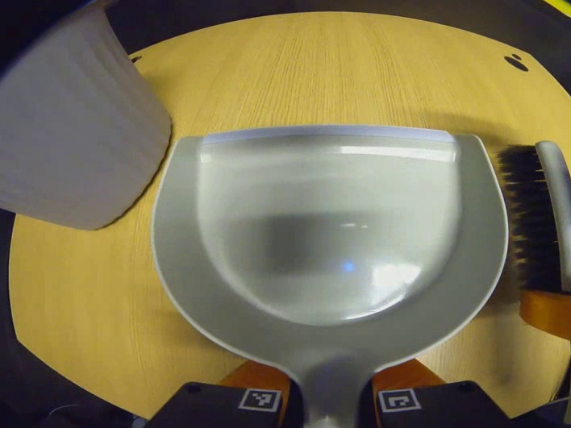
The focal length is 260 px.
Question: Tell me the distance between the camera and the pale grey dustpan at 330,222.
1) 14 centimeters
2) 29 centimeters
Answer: 1)

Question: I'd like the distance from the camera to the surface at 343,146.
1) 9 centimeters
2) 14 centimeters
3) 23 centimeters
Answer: 2)

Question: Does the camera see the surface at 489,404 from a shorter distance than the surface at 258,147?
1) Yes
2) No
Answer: 1)

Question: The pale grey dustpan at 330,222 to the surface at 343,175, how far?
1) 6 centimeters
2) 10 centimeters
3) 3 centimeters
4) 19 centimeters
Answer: 3)

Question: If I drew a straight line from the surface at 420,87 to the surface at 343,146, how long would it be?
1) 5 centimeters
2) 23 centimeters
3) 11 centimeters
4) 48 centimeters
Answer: 3)

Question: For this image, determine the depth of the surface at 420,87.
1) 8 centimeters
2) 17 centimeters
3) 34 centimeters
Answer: 2)

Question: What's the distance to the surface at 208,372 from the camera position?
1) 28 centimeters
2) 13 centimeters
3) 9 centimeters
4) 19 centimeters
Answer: 2)

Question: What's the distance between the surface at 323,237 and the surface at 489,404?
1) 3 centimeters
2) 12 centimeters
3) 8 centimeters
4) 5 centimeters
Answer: 2)

